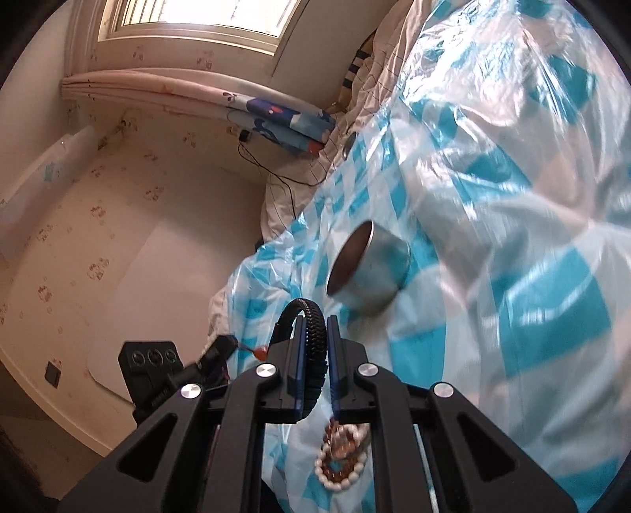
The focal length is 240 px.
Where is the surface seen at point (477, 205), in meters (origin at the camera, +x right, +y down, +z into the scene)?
(0.110, -0.040, 0.137)

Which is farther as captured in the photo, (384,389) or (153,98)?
(153,98)

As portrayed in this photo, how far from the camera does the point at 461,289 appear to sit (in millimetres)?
144

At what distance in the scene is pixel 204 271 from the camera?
1003mm

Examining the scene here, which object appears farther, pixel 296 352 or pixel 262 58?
pixel 262 58

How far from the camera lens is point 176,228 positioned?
104.4 cm

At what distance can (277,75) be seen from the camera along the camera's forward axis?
865 millimetres

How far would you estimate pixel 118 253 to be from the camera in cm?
84.3

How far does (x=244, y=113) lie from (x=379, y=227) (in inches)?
36.48

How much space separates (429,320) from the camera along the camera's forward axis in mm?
165

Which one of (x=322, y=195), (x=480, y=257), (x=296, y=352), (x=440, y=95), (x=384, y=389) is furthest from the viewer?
(x=322, y=195)

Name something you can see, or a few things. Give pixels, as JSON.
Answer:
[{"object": "black bracelet", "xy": [316, 336]}]

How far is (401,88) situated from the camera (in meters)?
0.39

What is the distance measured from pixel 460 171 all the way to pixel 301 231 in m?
0.64

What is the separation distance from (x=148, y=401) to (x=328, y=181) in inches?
28.19

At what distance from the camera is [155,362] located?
22.4cm

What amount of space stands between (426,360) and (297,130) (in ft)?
3.17

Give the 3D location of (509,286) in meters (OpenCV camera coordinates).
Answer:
(0.103, 0.012, 0.099)
